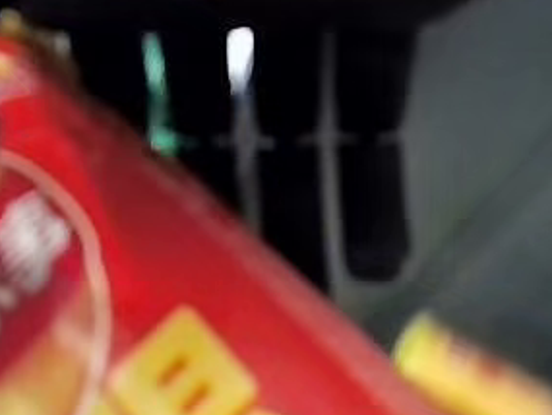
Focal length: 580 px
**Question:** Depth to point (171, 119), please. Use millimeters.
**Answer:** Approx. 109 mm.

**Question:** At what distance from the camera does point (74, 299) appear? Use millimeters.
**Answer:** Approx. 84 mm.

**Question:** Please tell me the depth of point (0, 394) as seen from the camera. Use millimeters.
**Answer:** Approx. 87 mm.

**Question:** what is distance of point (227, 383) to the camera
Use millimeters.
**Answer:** Approx. 86 mm.

